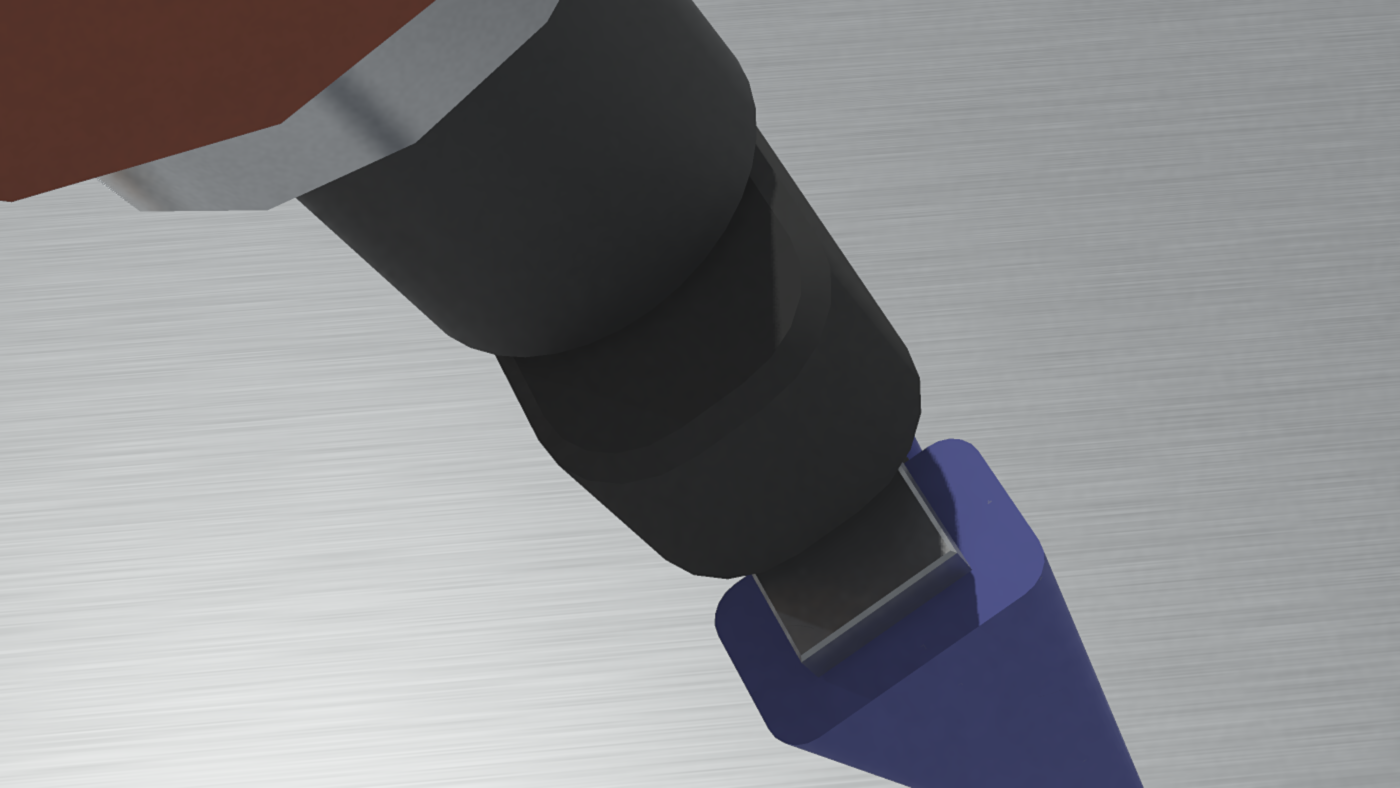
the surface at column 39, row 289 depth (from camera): 38.6 inches.
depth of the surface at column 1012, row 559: 11.1 inches.
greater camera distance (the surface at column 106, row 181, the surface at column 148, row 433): The surface at column 148, row 433.
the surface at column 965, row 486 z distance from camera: 11.4 inches.
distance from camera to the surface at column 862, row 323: 10.8 inches.
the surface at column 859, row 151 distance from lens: 41.7 inches.
